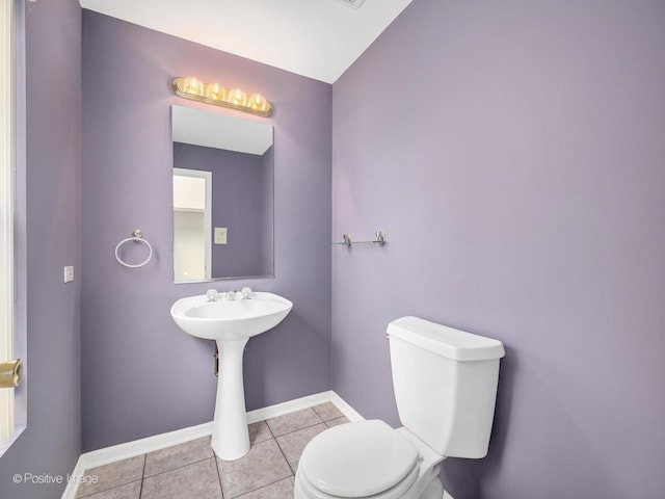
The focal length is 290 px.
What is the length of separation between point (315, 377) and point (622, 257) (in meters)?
1.94

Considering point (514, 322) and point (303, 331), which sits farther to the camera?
point (303, 331)

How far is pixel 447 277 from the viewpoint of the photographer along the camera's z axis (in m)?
1.30

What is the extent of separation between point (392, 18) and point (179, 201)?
1611 millimetres

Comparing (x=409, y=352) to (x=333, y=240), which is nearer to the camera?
(x=409, y=352)

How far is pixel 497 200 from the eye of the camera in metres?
1.09

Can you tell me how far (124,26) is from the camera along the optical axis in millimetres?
1626

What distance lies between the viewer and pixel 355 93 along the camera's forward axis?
1977 mm

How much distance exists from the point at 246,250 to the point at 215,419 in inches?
40.7

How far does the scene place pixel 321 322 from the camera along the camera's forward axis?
7.29 feet

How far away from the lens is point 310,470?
0.93 m

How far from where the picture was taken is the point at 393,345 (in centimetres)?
125

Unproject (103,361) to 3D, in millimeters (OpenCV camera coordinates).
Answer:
(-1256, 612, 1595)

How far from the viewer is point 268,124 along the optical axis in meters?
2.02

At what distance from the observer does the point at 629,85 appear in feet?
2.53

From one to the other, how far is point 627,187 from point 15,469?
1.86 metres

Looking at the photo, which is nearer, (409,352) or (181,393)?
(409,352)

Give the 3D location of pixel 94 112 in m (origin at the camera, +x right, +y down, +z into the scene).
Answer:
(-1.28, -0.74, 1.57)

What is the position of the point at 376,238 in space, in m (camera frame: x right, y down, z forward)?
(0.27, -0.07, 1.75)

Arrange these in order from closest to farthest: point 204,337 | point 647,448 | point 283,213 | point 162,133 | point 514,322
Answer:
point 647,448
point 514,322
point 204,337
point 162,133
point 283,213

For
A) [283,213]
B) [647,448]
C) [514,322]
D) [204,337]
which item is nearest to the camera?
[647,448]

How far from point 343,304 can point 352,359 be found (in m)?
0.38

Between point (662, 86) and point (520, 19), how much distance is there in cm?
53
